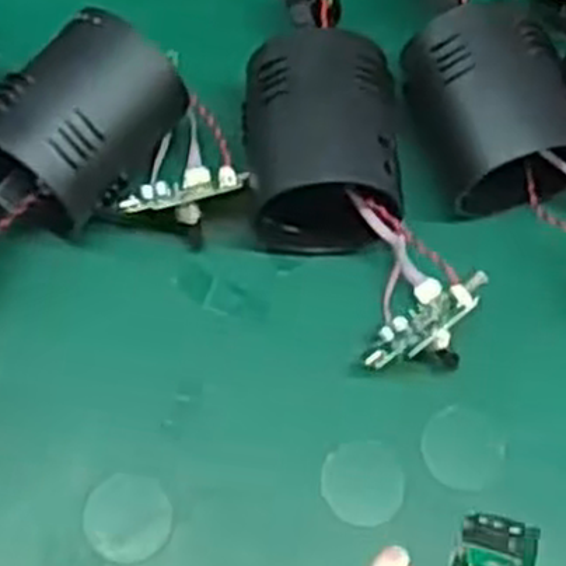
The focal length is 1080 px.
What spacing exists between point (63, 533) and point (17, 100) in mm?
148

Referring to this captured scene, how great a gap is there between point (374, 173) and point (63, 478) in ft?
0.495

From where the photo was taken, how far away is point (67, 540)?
0.369m

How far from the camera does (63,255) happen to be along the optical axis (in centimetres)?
40.5

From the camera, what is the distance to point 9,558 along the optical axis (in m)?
0.365

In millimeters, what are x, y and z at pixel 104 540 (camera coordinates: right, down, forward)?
(-60, 86, 369)

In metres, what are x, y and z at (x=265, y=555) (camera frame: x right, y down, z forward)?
(-0.006, 0.091, 0.369)

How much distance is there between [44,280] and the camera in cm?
40.2

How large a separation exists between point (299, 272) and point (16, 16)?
17.1 cm

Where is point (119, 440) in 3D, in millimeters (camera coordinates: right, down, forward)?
(-57, 55, 383)

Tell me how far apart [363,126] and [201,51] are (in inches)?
5.08

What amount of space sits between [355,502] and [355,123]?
131 millimetres

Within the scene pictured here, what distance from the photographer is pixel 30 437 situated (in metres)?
0.381

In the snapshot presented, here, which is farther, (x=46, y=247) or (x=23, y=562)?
(x=46, y=247)

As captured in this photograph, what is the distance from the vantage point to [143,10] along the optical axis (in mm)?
473

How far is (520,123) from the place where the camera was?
15.31 inches

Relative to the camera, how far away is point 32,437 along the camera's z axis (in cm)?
38.1

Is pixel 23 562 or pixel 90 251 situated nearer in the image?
pixel 23 562

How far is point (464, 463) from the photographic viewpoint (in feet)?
1.273

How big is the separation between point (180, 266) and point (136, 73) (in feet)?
0.244
